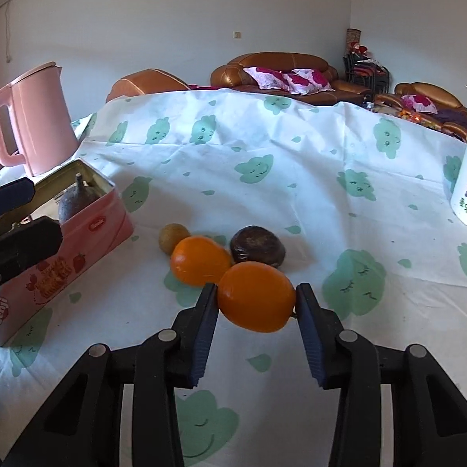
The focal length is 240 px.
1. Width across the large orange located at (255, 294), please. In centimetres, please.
3.8 centimetres
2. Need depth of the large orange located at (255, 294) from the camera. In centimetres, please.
10.6 centimetres
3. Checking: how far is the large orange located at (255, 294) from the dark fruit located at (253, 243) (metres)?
0.062 metres
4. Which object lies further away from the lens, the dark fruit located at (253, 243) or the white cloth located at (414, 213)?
the white cloth
